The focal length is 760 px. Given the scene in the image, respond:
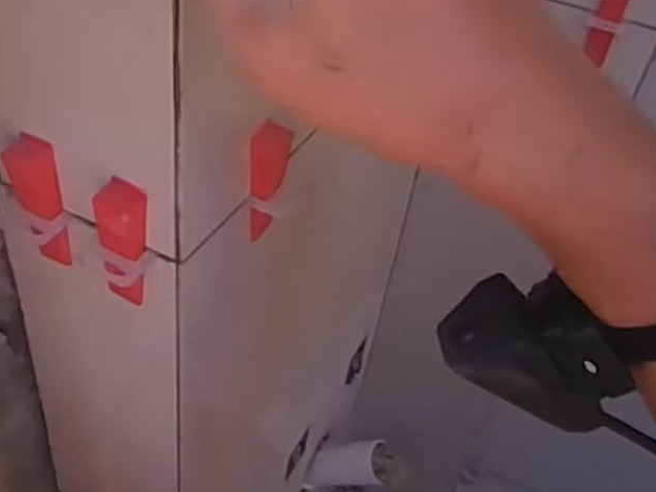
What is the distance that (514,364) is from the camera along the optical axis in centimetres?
25.5

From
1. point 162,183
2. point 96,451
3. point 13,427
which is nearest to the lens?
point 162,183

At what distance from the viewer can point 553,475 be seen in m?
1.179

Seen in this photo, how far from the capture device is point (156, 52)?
29.2cm

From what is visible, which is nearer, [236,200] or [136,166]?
[136,166]

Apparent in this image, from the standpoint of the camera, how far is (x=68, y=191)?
0.364 meters

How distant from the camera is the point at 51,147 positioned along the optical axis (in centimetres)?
35.0

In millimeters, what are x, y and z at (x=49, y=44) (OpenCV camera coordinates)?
(-119, -86, 317)

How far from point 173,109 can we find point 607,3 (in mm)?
443

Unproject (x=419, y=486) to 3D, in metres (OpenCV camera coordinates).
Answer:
(0.136, 0.363, 1.144)

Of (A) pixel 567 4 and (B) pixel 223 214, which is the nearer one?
(B) pixel 223 214

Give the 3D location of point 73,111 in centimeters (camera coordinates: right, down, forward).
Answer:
(-11.5, -6.1, 33.6)

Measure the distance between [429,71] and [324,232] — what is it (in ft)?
2.067

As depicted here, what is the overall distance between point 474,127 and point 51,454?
18.69 inches

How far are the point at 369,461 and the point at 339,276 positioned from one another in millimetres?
211

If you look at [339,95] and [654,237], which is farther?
[654,237]

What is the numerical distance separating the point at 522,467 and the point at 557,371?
1015mm

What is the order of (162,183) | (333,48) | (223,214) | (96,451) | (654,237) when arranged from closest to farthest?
1. (333,48)
2. (654,237)
3. (162,183)
4. (223,214)
5. (96,451)

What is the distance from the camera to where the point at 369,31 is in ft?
0.602

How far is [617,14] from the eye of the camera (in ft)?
2.034

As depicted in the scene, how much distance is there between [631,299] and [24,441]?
17.17 inches

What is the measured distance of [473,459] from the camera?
3.988 feet

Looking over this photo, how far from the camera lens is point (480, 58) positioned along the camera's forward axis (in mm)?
190
